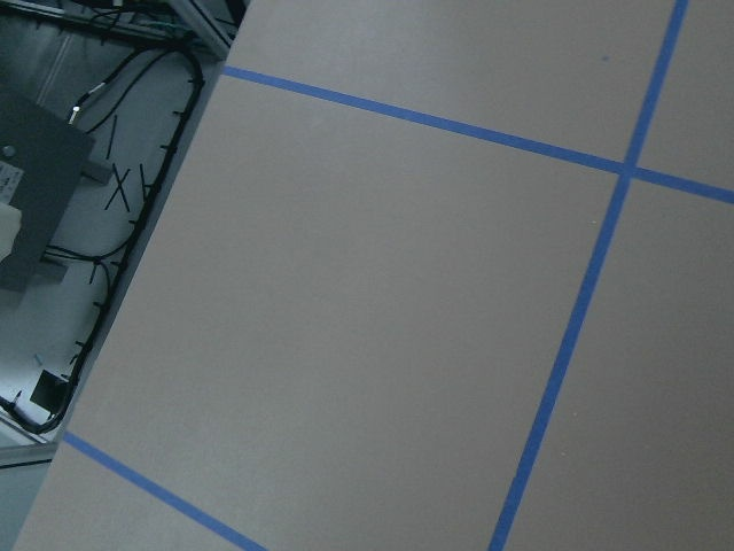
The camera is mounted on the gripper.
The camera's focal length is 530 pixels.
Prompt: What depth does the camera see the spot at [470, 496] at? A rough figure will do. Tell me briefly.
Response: Seen from the camera, the spot at [470, 496] lies at a depth of 41 centimeters.

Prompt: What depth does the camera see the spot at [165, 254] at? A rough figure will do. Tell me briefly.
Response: Seen from the camera, the spot at [165, 254] lies at a depth of 52 centimeters.

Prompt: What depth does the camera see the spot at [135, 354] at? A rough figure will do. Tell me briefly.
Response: Seen from the camera, the spot at [135, 354] lies at a depth of 51 centimeters.

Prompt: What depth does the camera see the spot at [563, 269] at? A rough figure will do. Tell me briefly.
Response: Seen from the camera, the spot at [563, 269] lies at a depth of 43 centimeters.

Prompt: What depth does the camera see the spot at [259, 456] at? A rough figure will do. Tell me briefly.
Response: Seen from the camera, the spot at [259, 456] lies at a depth of 46 centimeters.

